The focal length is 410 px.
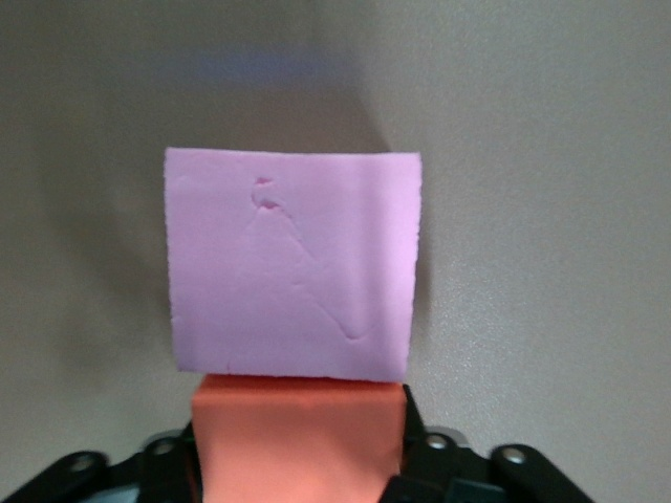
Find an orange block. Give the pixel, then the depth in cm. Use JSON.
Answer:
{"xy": [299, 434], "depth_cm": 11.1}

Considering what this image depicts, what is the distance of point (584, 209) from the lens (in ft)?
0.51

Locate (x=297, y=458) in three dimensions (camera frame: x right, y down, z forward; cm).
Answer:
(-1.1, 5.7, 11.3)

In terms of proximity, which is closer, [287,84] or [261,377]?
[261,377]

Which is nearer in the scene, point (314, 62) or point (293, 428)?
point (293, 428)

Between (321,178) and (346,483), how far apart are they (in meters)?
0.09

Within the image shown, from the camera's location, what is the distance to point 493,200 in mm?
155

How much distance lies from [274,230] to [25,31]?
13.5 cm

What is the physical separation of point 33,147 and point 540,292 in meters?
0.21

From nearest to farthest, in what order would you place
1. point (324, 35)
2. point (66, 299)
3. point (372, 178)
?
point (372, 178) < point (324, 35) < point (66, 299)

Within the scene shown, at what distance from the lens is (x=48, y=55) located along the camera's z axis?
0.15m

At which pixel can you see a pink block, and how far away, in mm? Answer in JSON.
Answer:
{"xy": [295, 263], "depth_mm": 104}

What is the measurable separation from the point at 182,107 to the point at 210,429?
0.12 m

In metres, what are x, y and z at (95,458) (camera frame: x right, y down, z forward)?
(-0.063, 0.054, 0.105)

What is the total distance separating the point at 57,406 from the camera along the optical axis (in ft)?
0.60

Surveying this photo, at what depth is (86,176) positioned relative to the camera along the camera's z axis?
0.527ft

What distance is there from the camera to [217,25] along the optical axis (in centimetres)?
14.7

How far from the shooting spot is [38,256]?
16.9 cm

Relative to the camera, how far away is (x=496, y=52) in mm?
144
